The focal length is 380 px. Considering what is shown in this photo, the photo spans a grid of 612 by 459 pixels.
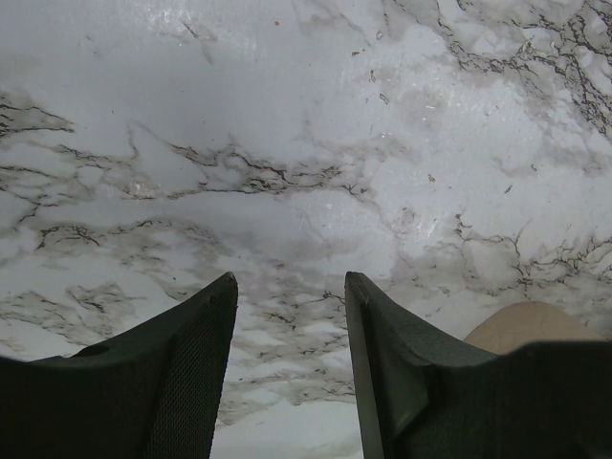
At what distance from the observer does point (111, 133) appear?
0.160 m

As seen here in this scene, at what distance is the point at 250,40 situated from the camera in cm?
16.0

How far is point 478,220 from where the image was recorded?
9.06 inches

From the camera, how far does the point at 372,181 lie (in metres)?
0.201

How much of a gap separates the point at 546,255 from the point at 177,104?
0.252m

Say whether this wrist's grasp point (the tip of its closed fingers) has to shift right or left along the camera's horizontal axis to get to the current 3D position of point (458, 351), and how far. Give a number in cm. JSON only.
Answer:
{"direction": "right", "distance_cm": 3.6}

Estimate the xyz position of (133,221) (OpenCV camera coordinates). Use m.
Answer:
(-0.084, -0.006, 0.178)

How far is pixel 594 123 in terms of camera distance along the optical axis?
223mm

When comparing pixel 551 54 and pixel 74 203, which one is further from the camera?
pixel 551 54

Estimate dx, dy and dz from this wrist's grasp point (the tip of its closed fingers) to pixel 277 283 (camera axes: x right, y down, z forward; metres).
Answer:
(-0.011, 0.009, 0.063)

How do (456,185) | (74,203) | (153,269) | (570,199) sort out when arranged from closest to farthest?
(74,203)
(153,269)
(456,185)
(570,199)

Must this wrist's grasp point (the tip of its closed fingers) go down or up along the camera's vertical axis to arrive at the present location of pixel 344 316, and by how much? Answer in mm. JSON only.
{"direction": "down", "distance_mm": 32}

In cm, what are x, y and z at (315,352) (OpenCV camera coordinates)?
(0.4, 7.5, 23.9)

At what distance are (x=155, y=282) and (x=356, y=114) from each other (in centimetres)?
13.3

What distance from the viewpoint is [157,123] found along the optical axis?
164 millimetres

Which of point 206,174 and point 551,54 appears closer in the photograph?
point 206,174

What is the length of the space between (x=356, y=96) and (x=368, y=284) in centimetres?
10.0

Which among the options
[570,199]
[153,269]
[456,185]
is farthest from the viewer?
[570,199]

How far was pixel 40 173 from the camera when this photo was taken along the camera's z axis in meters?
0.160

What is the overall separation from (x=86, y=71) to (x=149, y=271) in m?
0.094

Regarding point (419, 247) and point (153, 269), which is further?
point (419, 247)

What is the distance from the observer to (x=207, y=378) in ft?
0.334

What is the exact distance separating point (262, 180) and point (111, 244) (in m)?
0.079

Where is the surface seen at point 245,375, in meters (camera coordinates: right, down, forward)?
(-0.040, 0.088, 0.233)

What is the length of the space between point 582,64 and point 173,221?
236 millimetres

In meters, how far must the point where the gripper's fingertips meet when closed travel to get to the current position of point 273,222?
0.055

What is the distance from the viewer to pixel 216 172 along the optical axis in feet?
0.586
